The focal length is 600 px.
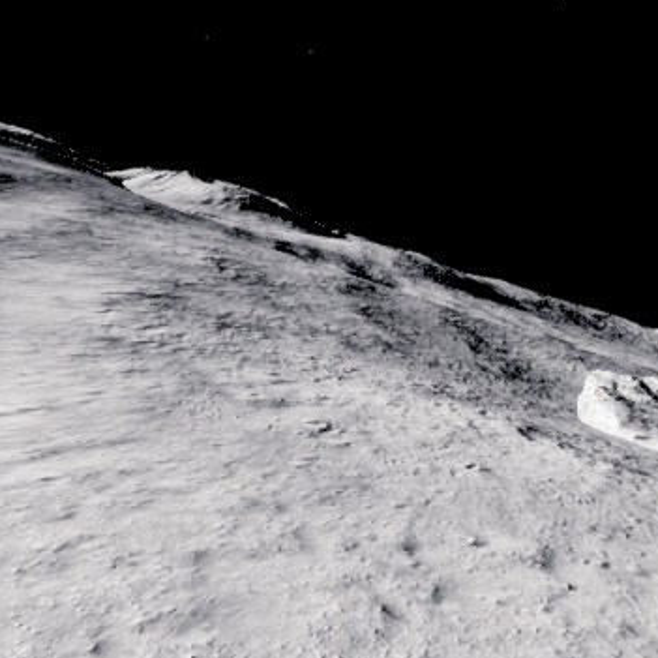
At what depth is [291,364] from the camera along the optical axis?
124ft

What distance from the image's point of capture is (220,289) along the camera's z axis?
65115mm

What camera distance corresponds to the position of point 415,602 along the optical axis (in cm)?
938

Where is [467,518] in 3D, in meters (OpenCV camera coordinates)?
(3.26, 4.50, 14.03)

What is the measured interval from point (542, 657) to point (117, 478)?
9.00 m

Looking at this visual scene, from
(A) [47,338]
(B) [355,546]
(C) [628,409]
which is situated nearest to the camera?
(B) [355,546]

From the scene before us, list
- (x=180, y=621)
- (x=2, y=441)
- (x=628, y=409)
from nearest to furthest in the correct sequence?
(x=180, y=621) → (x=2, y=441) → (x=628, y=409)

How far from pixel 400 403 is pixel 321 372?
736 cm

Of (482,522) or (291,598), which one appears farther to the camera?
(482,522)

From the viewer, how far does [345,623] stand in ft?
27.7

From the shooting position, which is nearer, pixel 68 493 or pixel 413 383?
pixel 68 493

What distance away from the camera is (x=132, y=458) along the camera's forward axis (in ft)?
47.8

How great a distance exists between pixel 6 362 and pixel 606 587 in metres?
23.9

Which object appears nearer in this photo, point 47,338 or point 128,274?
point 47,338

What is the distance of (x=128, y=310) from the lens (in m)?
45.2

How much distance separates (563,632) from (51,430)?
13479 millimetres

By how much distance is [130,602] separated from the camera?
8158mm

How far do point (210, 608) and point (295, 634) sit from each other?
1.25m

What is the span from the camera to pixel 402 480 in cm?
1634

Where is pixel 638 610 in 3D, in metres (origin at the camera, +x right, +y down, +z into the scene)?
(5.45, 4.99, 10.49)

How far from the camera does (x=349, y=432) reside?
71.2 ft

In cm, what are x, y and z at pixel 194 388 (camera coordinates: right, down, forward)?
(-571, 261, 2525)

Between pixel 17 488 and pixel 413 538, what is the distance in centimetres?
797
